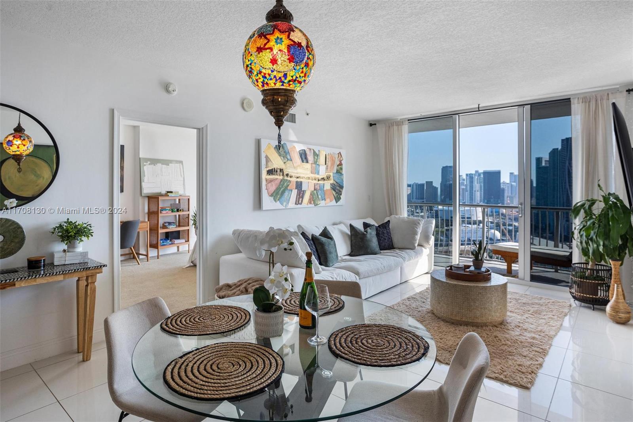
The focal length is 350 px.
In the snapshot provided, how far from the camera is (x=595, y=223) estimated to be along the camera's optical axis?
144 inches

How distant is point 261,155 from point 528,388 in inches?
135

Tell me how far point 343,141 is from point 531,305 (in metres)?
3.42

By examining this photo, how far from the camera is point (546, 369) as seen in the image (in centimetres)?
257

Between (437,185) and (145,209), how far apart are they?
5533 mm

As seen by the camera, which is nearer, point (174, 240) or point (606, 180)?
point (606, 180)

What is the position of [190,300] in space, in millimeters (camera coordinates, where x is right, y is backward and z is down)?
(-1506, -4176, 1067)

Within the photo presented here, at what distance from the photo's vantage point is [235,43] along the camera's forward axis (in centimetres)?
287

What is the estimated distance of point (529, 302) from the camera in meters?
4.03

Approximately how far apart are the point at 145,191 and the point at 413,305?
5.54 m

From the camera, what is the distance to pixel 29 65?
2.66 m

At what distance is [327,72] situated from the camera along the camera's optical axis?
11.9ft

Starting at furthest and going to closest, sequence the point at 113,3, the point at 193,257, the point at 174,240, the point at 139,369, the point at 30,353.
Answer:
the point at 174,240, the point at 193,257, the point at 30,353, the point at 113,3, the point at 139,369

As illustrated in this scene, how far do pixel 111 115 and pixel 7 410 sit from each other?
227 centimetres

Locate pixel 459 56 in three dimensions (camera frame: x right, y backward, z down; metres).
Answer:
(1.31, -3.21, -1.41)

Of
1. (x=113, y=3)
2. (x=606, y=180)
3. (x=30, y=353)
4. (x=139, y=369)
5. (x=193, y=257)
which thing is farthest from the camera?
(x=193, y=257)

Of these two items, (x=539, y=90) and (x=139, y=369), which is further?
(x=539, y=90)

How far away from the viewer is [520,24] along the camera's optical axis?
2.59 metres

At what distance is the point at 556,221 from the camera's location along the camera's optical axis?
470cm

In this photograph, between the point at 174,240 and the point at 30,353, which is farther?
the point at 174,240

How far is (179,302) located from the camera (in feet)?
13.4

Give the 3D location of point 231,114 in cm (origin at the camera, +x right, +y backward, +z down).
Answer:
(-98, -402, -111)

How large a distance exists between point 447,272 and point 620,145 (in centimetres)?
177
